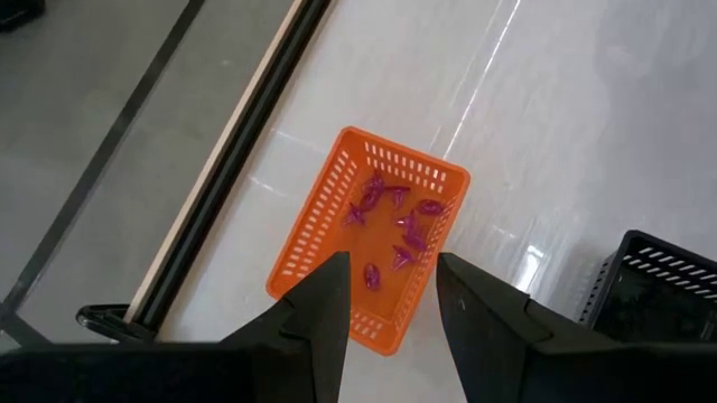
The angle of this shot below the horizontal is 73 degrees.
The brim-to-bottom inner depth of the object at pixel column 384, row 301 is 0.055 m.
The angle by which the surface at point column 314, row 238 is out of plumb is 12 degrees.
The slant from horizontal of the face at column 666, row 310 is 1 degree.
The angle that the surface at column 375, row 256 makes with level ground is 2 degrees.
